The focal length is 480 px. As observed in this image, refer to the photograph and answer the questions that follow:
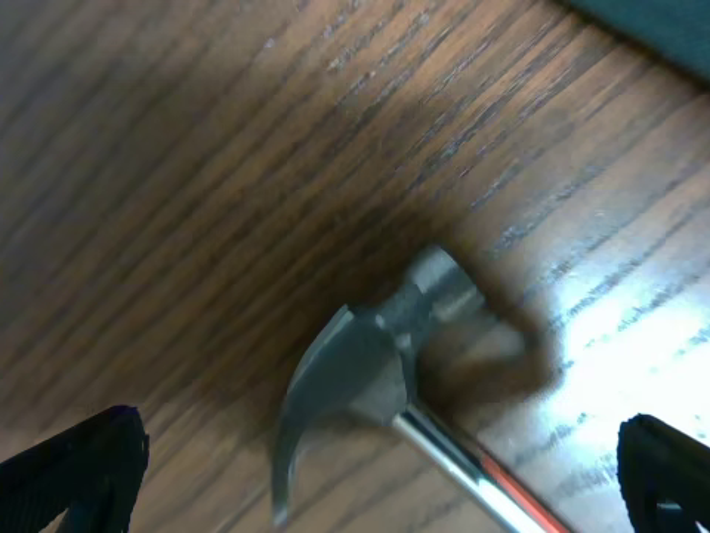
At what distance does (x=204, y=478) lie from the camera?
0.12m

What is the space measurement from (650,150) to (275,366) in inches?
3.81

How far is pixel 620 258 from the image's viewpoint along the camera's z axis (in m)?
0.10

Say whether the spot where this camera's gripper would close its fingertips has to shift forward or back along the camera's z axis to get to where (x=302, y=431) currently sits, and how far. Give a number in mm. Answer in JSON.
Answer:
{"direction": "forward", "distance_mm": 18}

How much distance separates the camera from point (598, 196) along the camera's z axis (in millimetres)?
102

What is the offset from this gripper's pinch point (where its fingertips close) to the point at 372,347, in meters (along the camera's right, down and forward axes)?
(-0.001, -0.017, 0.004)

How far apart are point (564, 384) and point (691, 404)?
0.105ft

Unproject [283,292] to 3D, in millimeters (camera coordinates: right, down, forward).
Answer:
(-16, 6, 110)

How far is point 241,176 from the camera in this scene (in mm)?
106

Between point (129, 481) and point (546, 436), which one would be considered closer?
point (129, 481)

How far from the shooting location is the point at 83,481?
80mm

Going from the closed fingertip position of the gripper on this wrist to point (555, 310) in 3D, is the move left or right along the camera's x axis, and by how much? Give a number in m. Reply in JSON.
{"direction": "right", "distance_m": 0.041}

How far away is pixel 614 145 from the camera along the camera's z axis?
10.0 centimetres

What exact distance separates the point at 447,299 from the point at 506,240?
19 mm

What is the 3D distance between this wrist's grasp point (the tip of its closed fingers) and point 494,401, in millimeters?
34

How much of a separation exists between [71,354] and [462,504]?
10.2cm

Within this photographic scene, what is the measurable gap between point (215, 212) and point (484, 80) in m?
0.07

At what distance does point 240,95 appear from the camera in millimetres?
103

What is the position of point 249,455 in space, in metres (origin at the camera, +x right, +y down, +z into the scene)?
(-0.026, 0.046, 0.119)

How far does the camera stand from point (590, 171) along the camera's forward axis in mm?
101

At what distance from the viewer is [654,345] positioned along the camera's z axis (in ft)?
0.35

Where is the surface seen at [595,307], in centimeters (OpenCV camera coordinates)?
(5.5, 0.9, 10.7)

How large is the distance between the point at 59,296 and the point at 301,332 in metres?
0.06

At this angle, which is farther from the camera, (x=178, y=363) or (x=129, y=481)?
(x=178, y=363)
